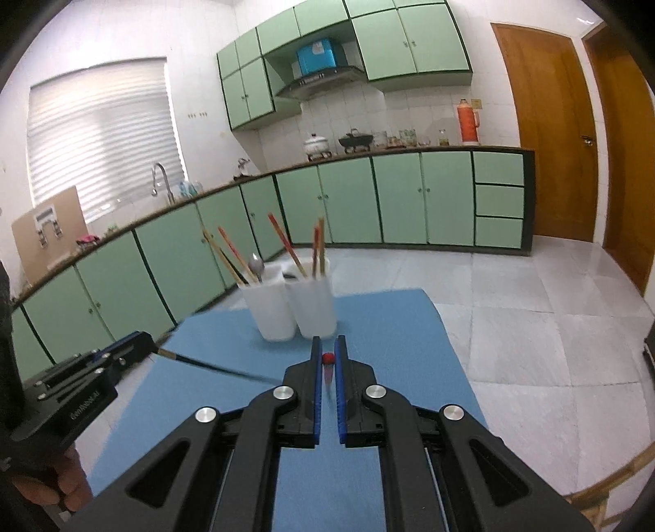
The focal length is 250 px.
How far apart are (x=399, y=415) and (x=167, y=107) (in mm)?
2629

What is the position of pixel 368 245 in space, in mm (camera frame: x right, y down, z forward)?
(345, -276, 2102)

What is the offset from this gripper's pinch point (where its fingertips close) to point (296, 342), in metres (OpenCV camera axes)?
(-0.057, 0.077, 0.305)

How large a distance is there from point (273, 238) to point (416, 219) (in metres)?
1.26

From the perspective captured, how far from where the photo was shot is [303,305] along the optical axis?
1.295 ft

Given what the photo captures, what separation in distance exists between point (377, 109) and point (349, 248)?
52.91 inches

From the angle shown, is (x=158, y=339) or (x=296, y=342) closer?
(x=296, y=342)

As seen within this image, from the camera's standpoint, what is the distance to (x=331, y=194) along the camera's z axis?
2.00 m

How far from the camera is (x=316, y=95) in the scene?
2068 mm

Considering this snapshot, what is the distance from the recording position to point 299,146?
2.46m

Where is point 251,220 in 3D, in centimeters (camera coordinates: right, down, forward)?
(-63.3, -48.3, 199.0)

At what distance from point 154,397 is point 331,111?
2598 mm

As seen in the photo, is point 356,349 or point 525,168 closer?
point 356,349

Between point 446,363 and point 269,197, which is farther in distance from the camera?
point 269,197

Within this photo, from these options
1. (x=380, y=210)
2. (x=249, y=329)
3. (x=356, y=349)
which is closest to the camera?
(x=356, y=349)

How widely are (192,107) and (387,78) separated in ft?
5.93

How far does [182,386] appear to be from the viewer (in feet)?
1.20

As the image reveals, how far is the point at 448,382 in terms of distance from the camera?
291 mm

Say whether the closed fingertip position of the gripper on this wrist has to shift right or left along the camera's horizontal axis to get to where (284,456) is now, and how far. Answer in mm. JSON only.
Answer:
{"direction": "left", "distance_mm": 52}

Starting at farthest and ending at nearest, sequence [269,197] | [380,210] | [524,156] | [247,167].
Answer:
[247,167] → [269,197] → [380,210] → [524,156]

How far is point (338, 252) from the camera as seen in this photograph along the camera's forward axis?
7.071 ft

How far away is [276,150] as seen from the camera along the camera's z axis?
261.2 cm

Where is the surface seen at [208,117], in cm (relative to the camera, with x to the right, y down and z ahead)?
(-120.3, -162.8, 194.6)

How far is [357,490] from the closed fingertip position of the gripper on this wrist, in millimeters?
195

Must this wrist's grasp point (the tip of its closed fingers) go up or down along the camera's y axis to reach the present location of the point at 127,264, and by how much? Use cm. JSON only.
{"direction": "up", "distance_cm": 11.5}

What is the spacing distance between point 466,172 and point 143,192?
243.6 cm

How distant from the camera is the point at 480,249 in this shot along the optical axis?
1.61 m
